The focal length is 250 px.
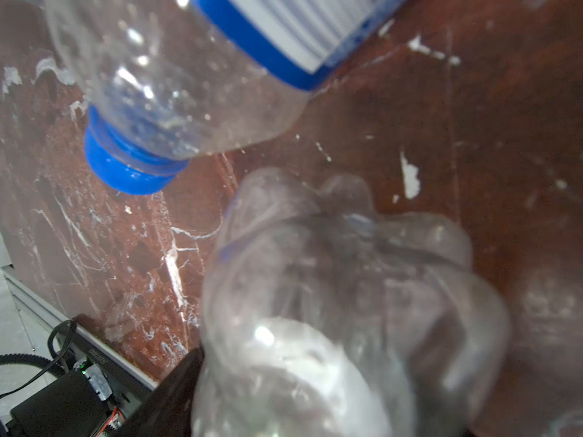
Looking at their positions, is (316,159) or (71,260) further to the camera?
(71,260)

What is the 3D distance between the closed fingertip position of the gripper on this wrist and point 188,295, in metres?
0.084

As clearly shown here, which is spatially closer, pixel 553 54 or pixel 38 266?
pixel 553 54

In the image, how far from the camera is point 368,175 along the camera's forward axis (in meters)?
0.081

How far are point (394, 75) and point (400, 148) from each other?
0.019m

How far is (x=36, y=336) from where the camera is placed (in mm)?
402

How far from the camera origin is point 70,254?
0.233m

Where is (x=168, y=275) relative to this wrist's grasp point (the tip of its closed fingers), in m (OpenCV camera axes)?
(-0.076, -0.017, 0.062)

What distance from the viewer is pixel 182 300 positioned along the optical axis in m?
0.156

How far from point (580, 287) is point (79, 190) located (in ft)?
0.884

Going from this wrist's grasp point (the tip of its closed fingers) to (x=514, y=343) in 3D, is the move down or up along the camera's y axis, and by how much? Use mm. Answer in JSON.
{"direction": "up", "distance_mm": 17}

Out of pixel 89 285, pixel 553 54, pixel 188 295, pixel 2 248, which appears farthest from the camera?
pixel 2 248

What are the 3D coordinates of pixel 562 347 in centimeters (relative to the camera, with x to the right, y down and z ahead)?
(7.4, 3.3, 6.8)

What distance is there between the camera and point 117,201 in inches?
6.44

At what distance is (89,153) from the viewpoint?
80 mm

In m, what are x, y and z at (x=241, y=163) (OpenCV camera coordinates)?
(-0.022, -0.022, 0.105)

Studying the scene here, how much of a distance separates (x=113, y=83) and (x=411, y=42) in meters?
0.073

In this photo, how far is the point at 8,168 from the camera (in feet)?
0.833

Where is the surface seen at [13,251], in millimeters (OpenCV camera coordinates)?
(-389, 43, 338)

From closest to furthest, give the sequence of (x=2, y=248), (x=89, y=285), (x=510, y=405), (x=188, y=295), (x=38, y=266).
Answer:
(x=510, y=405), (x=188, y=295), (x=89, y=285), (x=38, y=266), (x=2, y=248)

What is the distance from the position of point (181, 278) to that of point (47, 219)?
0.194 m

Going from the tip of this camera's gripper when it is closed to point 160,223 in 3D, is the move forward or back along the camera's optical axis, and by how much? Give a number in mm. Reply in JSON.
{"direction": "forward", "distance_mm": 51}

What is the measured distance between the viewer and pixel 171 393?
69 millimetres

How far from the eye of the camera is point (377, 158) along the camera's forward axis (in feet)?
0.258

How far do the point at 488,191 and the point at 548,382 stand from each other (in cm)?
5.6

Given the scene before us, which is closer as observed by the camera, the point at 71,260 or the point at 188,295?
the point at 188,295

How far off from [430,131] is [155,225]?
0.148 m
